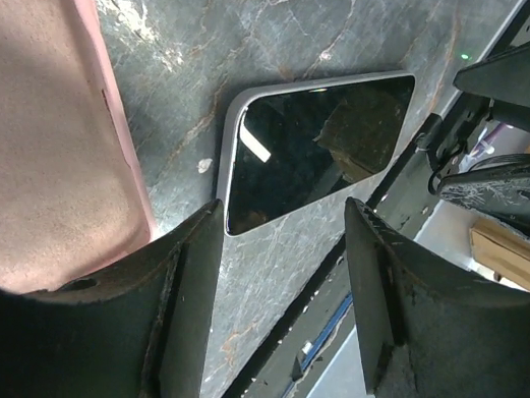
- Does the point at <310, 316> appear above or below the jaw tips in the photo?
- The point at <310, 316> appears below the jaw tips in the photo.
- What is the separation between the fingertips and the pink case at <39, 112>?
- It's 84 millimetres.
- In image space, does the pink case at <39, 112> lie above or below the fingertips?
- In the photo, the pink case at <39, 112> is above the fingertips.
